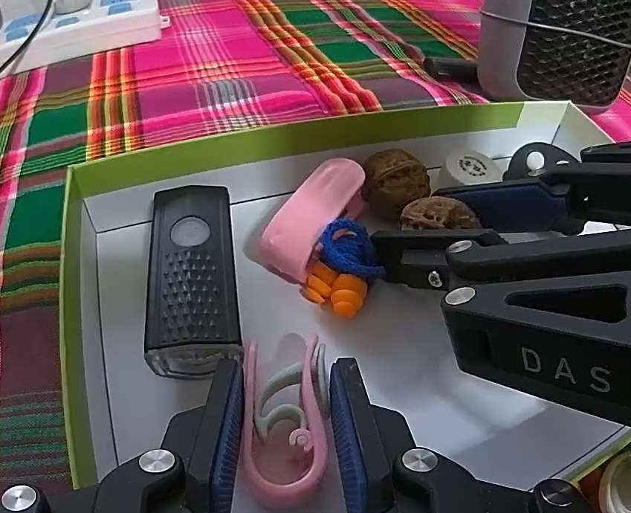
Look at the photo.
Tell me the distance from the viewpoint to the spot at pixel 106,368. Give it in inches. 5.1
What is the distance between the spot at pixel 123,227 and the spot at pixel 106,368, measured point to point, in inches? 2.4
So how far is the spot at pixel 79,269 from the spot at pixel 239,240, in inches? 2.4
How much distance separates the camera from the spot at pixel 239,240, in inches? 6.6
